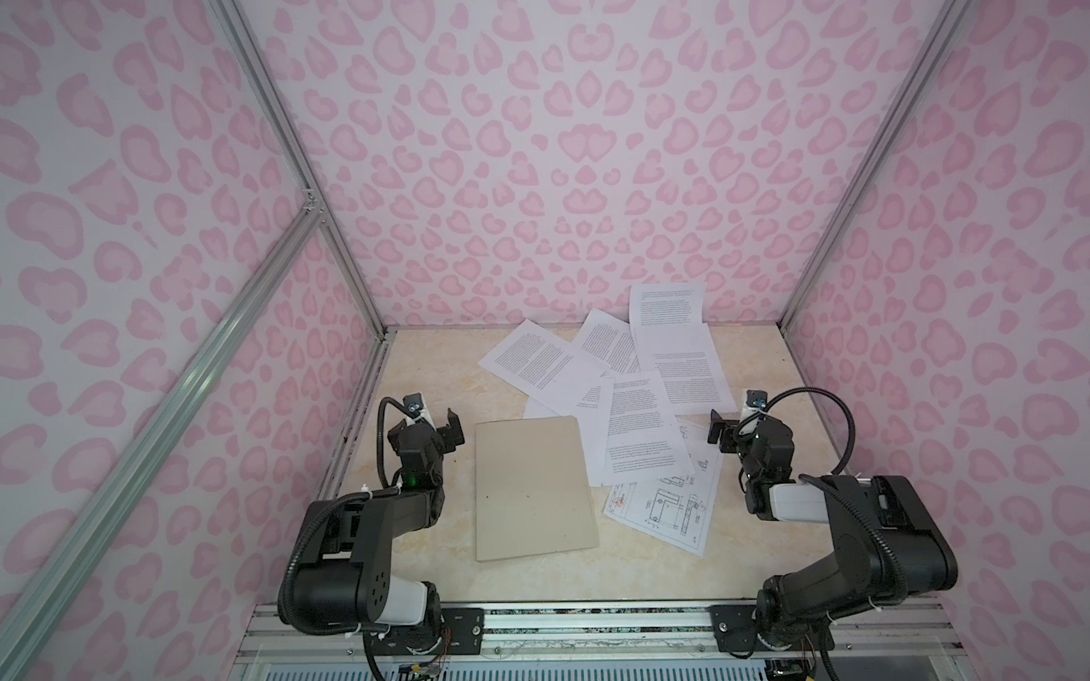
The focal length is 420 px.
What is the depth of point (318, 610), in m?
0.43
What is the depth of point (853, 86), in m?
0.80
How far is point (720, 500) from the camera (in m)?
0.90
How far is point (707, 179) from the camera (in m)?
0.95
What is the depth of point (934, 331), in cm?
79.2
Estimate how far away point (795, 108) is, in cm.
83.5
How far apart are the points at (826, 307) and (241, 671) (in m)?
1.44
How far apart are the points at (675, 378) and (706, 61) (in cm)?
68.3
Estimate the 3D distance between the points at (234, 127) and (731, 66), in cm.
89.4
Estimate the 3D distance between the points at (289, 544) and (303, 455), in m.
0.18
